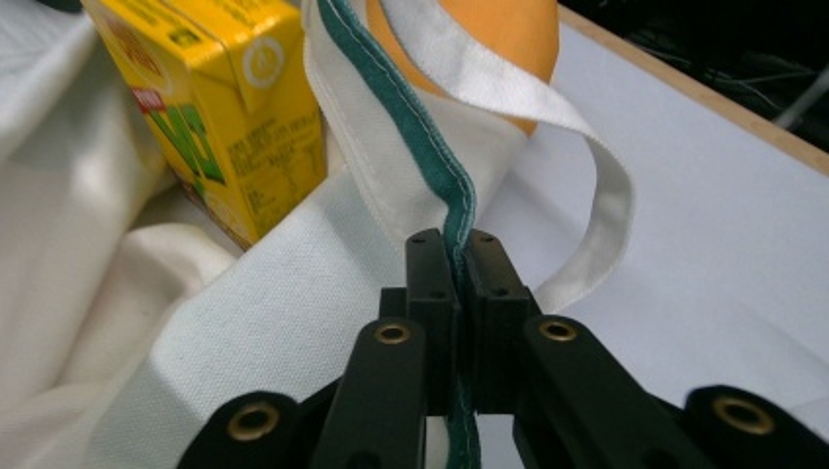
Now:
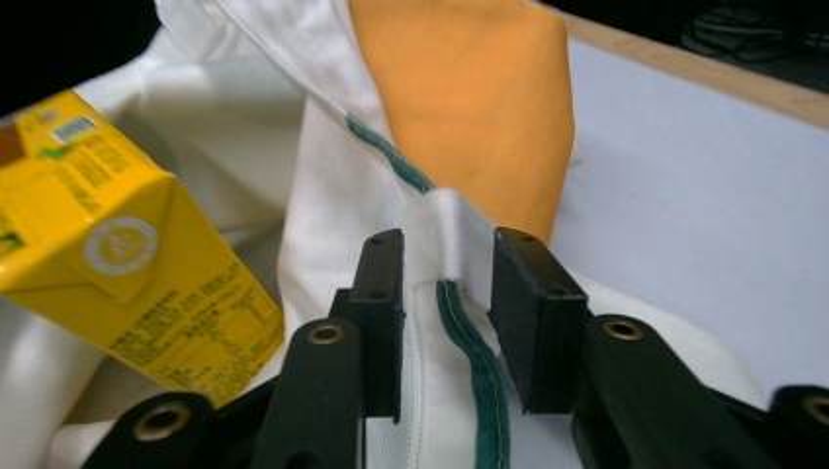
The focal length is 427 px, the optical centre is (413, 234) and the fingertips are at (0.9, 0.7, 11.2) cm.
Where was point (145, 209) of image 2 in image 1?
[284, 37]
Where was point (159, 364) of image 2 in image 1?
[248, 180]
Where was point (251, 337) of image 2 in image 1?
[305, 182]
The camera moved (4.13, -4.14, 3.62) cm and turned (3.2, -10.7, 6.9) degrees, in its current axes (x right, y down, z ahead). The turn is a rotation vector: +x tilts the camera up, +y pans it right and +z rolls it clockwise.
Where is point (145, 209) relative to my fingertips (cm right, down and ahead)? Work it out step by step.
Match in image 1: (284, 37)
Lens distortion: small
Without the rotation = (284, 37) rotated by (-3.2, 10.7, -6.9) degrees = (349, 84)
Disparity in x = 349 - 145 = 204 px
Pixels from centre = 349 - 413 = -64 px
Depth = (focal length × move right - pixels from centre × move ahead) / disparity = (427 × 4.13 - (-64) × 3.62) / 204 = (1763.51 - (-231.68)) / 204 = 1995.19 / 204 = 9.8 cm
Right of the camera = (x - centre x) × depth / focal length = (145 - 413) × 9.8 / 427 = -6.2 cm
Down from the camera = (y - centre y) × depth / focal length = (209 - 234) × 9.8 / 427 = -0.6 cm
From the fingertips = (right, down, depth) - fingertips = (-6.2, -0.6, 9.8) - (0.9, 0.7, 11.2) = (-7.1, -1.3, -1.4) cm
Would closing now pinch that exact spot? no
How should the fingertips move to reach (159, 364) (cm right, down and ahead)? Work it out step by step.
Match in image 1: (248, 180)
Lens distortion: small
Without the rotation = (248, 180) rotated by (-3.2, 10.7, -6.9) degrees = (331, 221)
Disparity in x = 331 - 159 = 172 px
Pixels from centre = 331 - 413 = -82 px
Depth = (focal length × move right - pixels from centre × move ahead) / disparity = (427 × 4.13 - (-82) × 3.62) / 172 = (1763.51 - (-296.84)) / 172 = 2060.35 / 172 = 12.0 cm
Right of the camera = (x - centre x) × depth / focal length = (159 - 413) × 12.0 / 427 = -7.1 cm
Down from the camera = (y - centre y) × depth / focal length = (364 - 234) × 12.0 / 427 = 3.7 cm
From the fingertips = (right, down, depth) - fingertips = (-7.1, 3.7, 12.0) - (0.9, 0.7, 11.2) = (-8.0, 3.0, 0.8) cm
Would closing now pinch that exact spot? no
